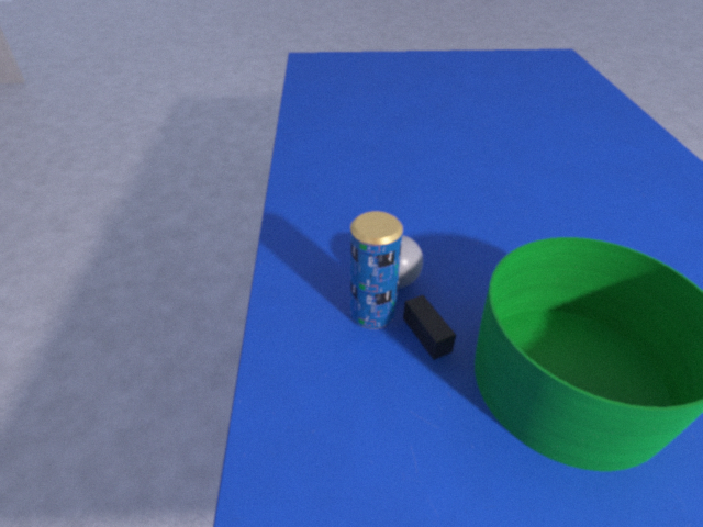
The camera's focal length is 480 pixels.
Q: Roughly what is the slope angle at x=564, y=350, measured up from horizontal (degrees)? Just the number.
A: 0
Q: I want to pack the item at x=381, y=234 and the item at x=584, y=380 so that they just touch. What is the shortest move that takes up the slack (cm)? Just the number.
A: 9.4
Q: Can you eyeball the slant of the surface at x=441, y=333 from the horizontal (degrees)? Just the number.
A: 1
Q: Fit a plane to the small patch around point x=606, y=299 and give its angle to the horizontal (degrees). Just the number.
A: 87
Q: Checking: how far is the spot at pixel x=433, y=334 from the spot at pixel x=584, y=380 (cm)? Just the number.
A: 16.3
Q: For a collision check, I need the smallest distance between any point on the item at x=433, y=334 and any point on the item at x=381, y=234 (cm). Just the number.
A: 1.0
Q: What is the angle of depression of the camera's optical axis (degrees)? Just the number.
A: 42
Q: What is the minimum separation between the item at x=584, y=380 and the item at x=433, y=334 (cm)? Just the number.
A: 2.2
